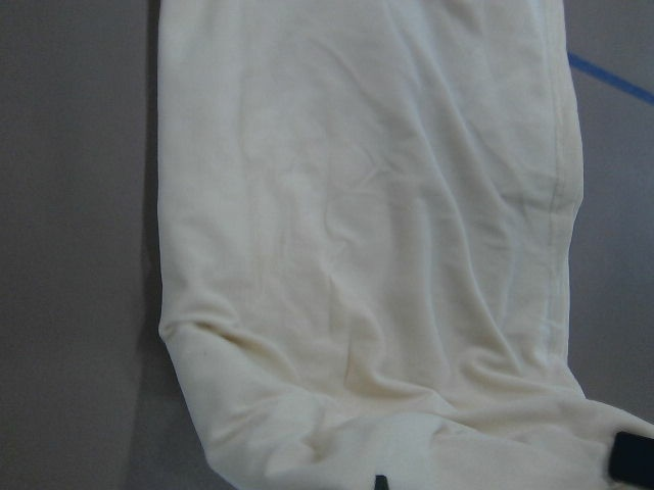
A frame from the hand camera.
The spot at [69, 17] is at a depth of 8.3 inches.
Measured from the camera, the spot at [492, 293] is 12.4 inches away.
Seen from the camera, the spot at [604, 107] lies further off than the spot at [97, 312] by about 6.9 inches.
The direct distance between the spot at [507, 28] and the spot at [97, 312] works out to 12.4 inches.
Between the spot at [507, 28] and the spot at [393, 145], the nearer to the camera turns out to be the spot at [393, 145].
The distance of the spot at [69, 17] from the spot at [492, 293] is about 11.0 inches.
